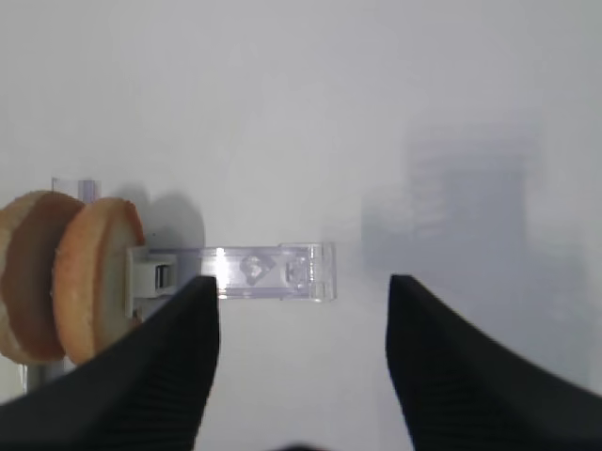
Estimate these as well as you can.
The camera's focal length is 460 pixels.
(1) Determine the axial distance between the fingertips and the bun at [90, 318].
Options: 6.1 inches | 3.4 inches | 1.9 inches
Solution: 3.4 inches
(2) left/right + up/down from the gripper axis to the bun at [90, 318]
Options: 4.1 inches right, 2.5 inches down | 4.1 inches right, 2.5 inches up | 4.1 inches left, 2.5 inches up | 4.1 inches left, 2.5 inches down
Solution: 4.1 inches left, 2.5 inches down
